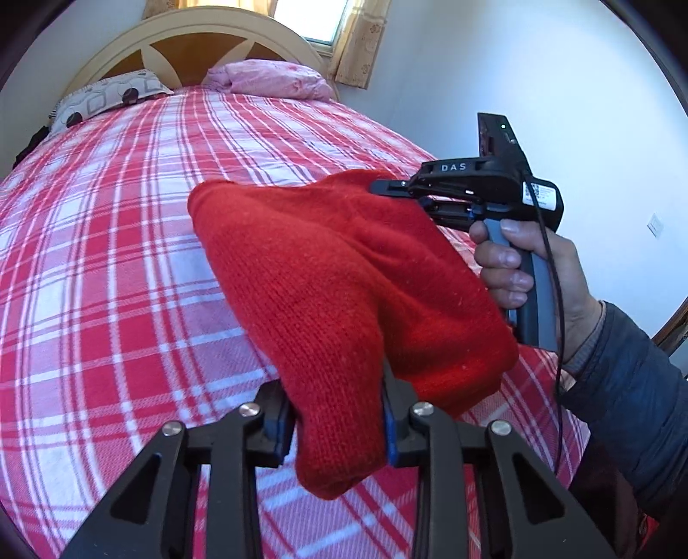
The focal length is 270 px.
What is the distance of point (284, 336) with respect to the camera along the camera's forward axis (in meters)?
0.095

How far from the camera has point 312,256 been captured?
0.114 m

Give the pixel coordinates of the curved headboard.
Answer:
[193,34]

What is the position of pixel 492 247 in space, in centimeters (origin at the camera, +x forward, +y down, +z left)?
(18.2, -3.6, -12.5)

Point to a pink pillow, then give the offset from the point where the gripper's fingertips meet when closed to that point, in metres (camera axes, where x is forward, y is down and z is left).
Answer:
(275,79), offset (0.751, -1.003, 0.276)

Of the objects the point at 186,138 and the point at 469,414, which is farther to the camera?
the point at 186,138

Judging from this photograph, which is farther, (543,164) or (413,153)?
(543,164)

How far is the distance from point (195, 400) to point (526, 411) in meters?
0.308

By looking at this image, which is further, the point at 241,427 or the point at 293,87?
the point at 293,87

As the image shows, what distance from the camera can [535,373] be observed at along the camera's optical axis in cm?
24.2

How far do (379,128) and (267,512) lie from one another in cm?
110.4

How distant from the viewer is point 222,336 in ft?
0.616

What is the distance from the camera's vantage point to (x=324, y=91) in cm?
106.1

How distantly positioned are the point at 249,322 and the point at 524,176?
0.712ft

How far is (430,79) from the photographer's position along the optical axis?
1.396 meters

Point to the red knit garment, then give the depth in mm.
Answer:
[344, 293], 105 mm

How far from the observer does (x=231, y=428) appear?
0.220ft

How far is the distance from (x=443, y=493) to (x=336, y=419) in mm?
44

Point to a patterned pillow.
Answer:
(107, 94)

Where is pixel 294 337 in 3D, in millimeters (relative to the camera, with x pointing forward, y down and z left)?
(93, 16, 15)

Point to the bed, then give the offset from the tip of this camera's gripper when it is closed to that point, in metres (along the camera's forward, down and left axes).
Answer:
(128,214), offset (0.110, -0.131, 0.257)

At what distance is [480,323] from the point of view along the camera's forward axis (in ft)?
0.508
